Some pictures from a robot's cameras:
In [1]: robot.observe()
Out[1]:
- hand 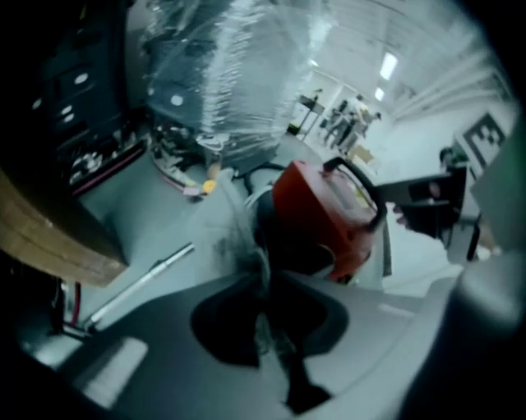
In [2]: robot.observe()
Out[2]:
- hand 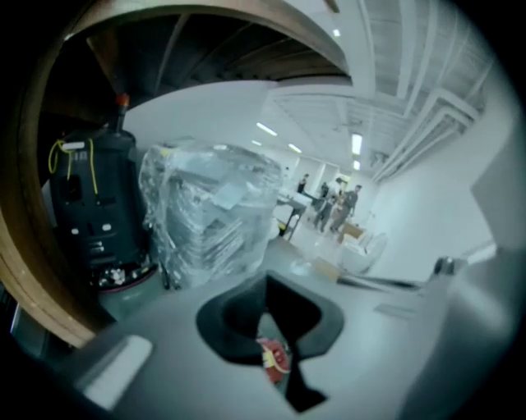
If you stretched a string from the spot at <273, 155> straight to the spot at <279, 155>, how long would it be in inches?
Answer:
10.0
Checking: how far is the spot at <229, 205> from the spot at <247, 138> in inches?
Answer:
72.3
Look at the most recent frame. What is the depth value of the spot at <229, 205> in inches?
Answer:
16.8
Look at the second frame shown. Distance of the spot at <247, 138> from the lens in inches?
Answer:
72.4
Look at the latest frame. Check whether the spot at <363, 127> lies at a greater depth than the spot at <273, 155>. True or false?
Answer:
False.
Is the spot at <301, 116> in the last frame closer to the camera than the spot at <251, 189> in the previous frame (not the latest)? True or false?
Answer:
False.
